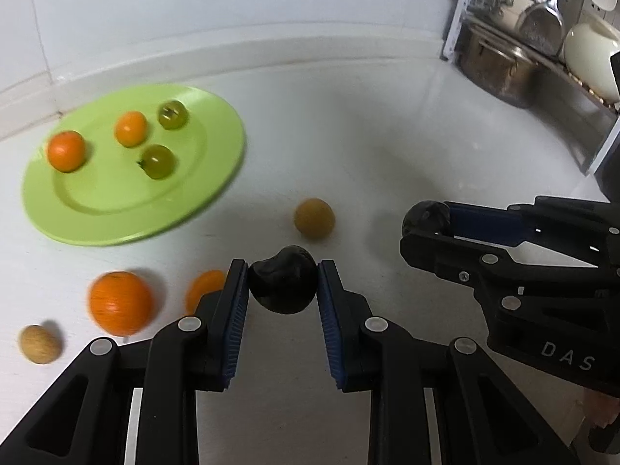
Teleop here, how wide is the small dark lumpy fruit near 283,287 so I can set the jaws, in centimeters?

Best guess: 2.7 centimeters.

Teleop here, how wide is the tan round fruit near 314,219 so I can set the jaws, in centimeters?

Best guess: 3.0 centimeters.

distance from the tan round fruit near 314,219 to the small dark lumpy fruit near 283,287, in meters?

About 0.093 meters, straight-line.

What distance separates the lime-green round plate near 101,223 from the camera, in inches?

It's about 7.3 inches away.

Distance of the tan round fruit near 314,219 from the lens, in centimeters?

Looks like 19.5 centimeters.

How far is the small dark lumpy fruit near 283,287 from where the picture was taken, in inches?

About 4.2 inches.

